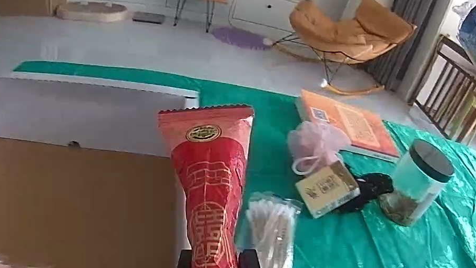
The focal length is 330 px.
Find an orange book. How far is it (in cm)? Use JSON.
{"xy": [349, 123], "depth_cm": 62.1}
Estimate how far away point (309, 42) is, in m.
1.924
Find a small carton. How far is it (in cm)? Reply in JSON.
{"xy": [325, 189], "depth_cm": 42.4}
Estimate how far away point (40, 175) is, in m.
0.378
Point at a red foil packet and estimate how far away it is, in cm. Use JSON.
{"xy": [210, 199], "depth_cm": 11.1}
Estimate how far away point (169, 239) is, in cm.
35.8
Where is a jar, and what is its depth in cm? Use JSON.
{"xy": [415, 184], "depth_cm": 42.0}
